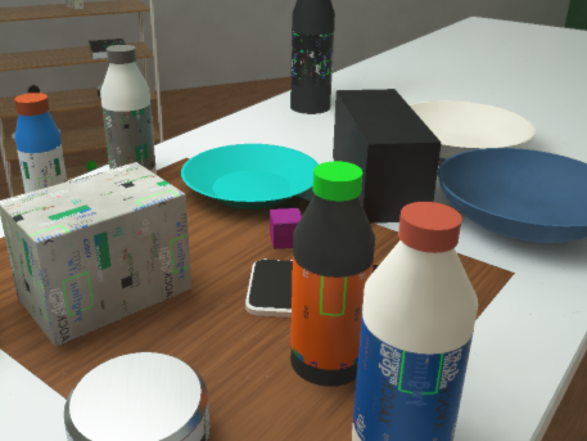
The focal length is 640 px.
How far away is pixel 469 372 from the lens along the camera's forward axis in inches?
18.10

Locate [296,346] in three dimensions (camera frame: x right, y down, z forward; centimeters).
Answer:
(0.1, 8.6, 44.2)

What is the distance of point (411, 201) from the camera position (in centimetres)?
63.7

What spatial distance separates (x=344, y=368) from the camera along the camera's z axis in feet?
1.433

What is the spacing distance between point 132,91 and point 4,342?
297mm

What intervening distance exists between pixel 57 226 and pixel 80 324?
80mm

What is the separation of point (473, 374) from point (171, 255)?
242mm

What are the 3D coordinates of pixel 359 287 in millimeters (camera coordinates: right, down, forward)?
(41, 42, 409)

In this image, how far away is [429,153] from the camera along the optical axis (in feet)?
2.014

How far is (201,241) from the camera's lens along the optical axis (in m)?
0.606

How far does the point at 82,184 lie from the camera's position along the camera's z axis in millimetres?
503

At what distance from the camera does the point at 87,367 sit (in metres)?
0.451

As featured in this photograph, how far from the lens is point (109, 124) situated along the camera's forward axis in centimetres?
67.2

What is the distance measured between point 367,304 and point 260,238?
0.921 feet

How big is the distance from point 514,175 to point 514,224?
0.155 metres

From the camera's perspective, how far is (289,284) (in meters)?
0.532

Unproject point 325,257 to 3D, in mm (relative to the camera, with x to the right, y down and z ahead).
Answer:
(19, 23, 393)
